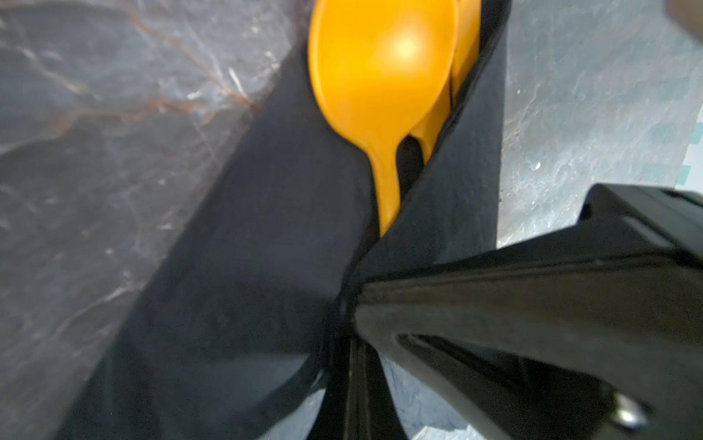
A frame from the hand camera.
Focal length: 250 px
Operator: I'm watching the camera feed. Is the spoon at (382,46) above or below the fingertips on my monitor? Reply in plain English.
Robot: In the picture, the spoon at (382,46) is above the fingertips.
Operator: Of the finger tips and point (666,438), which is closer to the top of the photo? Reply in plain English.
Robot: The finger tips are closer to the top edge than point (666,438).
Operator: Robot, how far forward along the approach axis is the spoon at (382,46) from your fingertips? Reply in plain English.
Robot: Along where the gripper points, the separation between its tips and the spoon at (382,46) is 1.3 cm.
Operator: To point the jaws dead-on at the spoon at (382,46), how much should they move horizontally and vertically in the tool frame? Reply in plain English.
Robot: The alignment correction needed for the spoon at (382,46) in the tool frame is 0.8 cm right and 9.5 cm up.
